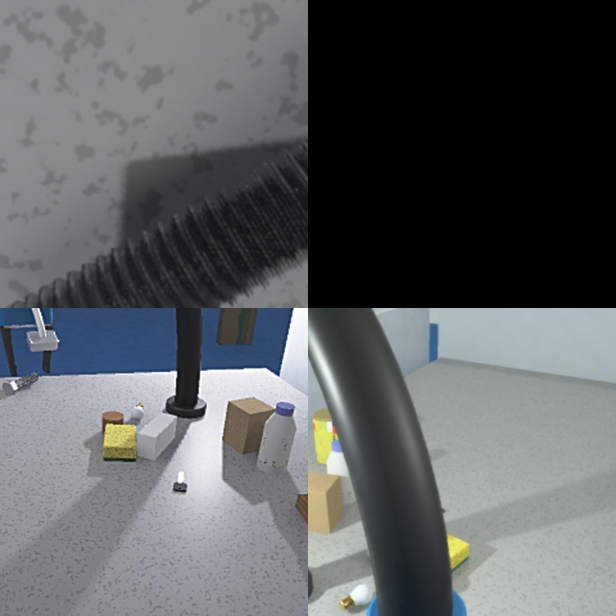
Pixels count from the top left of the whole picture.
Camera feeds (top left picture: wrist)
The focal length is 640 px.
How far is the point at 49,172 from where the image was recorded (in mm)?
124

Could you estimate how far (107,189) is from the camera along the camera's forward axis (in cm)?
12.8

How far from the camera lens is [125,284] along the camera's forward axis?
4.41 inches

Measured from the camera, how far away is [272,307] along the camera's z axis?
14.6 cm
